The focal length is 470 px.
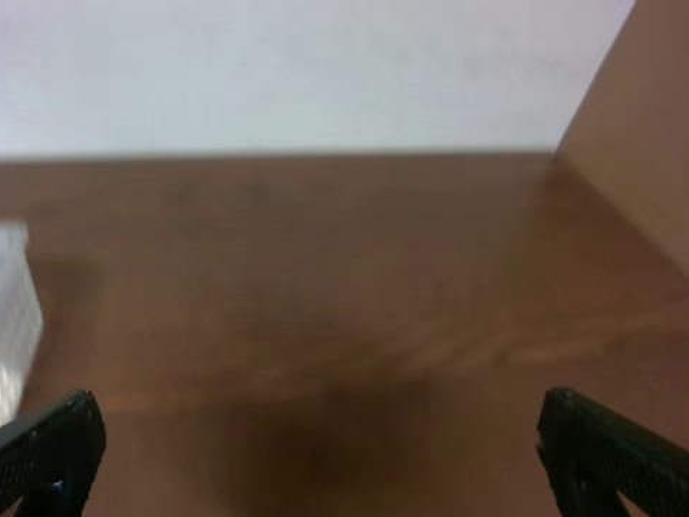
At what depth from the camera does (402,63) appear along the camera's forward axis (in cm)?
56.2

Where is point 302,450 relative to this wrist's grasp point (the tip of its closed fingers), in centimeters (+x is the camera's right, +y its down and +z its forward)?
(-2.3, 9.8, 22.6)

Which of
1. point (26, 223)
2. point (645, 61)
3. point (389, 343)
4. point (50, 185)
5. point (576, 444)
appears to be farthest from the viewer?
point (645, 61)

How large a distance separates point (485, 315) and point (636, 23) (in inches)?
16.96

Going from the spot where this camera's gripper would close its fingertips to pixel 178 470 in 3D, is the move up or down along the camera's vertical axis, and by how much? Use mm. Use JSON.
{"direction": "down", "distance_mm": 104}

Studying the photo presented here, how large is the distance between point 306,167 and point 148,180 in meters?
0.191

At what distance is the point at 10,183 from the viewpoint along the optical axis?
48.1cm

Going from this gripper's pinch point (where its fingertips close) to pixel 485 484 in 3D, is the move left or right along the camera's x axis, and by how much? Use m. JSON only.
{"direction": "right", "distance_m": 0.103}

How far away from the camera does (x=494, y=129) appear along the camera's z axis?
0.664m

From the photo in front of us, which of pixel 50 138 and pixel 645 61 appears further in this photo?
pixel 645 61

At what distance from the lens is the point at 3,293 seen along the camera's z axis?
27.9 cm

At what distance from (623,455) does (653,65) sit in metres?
0.646

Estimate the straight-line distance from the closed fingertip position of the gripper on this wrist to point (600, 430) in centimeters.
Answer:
5.2

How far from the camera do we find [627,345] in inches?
17.49

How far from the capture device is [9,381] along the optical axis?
0.982ft

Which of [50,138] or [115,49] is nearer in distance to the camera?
[115,49]

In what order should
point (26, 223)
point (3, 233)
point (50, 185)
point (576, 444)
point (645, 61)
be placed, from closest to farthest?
point (576, 444), point (3, 233), point (26, 223), point (50, 185), point (645, 61)

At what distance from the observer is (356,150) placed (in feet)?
2.066

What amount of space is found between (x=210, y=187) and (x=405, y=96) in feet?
0.885

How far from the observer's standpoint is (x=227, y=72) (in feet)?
1.680

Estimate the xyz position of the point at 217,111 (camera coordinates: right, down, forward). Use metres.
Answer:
(-0.150, -0.174, 0.539)

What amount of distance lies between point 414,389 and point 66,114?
0.466 meters

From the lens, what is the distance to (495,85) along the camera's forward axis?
615 millimetres

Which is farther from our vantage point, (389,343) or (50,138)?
(50,138)

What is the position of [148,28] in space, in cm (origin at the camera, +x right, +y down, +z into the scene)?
(-20.0, -23.6, 45.9)

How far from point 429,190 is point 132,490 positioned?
451 mm

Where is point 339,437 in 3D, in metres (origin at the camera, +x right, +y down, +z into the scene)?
(-0.004, 0.127, 0.332)
